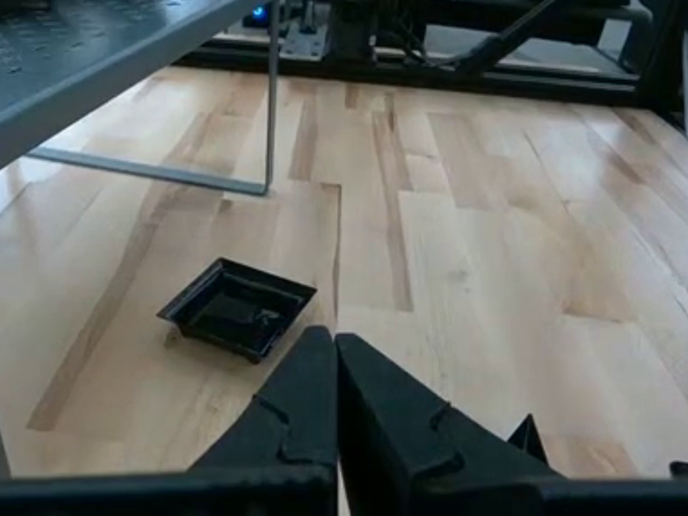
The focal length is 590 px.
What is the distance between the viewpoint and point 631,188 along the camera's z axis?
54.5 centimetres

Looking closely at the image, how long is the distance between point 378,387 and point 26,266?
0.327m

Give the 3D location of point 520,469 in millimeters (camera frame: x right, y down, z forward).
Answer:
(18, 22, 63)

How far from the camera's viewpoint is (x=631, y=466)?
0.270 meters

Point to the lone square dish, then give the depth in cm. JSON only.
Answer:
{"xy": [237, 309], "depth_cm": 31.7}

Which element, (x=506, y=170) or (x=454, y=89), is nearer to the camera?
(x=506, y=170)

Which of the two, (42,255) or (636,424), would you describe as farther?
(42,255)

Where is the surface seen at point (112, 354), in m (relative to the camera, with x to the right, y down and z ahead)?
(-0.118, 0.049, 0.288)

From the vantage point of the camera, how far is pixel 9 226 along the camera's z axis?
37.5cm

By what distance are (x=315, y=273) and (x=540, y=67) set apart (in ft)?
1.938

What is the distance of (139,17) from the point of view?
0.233 meters

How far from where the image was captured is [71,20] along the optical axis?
219 mm

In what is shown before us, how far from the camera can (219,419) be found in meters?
0.261

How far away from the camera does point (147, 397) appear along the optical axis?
0.268 m

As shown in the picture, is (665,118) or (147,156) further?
(665,118)

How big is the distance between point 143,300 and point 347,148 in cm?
28.5

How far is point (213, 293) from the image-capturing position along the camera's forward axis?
0.326 m

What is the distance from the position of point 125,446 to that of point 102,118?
403 millimetres
